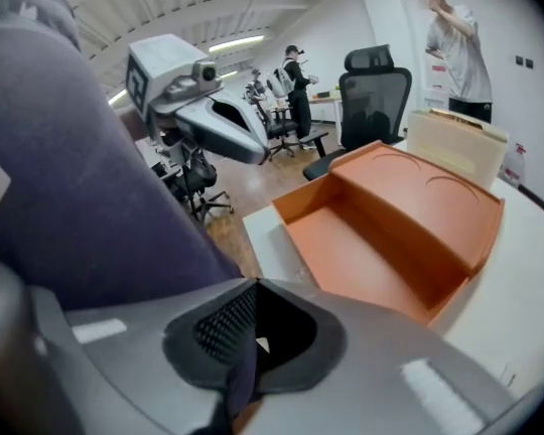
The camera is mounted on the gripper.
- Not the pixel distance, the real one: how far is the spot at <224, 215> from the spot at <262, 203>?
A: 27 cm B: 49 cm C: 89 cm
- B: 49 cm
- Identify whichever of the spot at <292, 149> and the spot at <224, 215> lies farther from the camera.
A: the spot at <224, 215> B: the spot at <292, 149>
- B: the spot at <292, 149>
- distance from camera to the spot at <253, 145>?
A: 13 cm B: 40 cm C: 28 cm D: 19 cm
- A: 13 cm
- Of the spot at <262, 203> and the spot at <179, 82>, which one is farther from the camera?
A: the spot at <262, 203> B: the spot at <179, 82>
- A: the spot at <262, 203>
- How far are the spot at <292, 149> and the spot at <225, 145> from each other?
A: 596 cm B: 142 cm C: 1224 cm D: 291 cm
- D: 291 cm
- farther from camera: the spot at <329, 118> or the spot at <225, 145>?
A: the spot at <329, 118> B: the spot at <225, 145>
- A: the spot at <329, 118>
